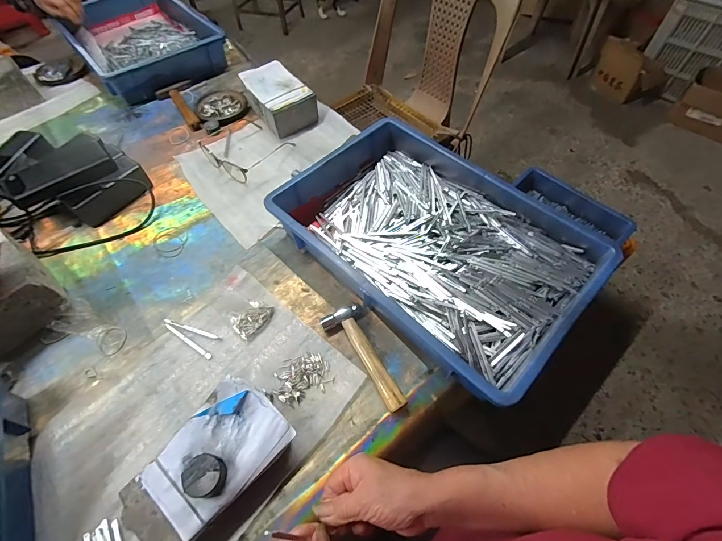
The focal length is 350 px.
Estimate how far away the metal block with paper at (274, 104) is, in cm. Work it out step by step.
Opposite edges: (266, 63), (297, 133)
Real span ~ 15.8 cm
Apparent span = sqrt((297 - 266)**2 + (133 - 63)**2) = 77 px
Depth = focal length * real span / apparent span = 350 * 15.8 / 77 = 71.8 cm
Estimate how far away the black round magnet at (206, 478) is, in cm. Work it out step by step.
Opposite edges: (180, 476), (227, 476)
Real span ~ 4.8 cm
Apparent span = 227 - 180 = 47 px
Depth = focal length * real span / apparent span = 350 * 4.8 / 47 = 35.7 cm
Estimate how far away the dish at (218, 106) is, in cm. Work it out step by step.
Opposite edges: (195, 108), (249, 108)
Real span ~ 11.9 cm
Apparent span = 249 - 195 = 54 px
Depth = focal length * real span / apparent span = 350 * 11.9 / 54 = 77.1 cm
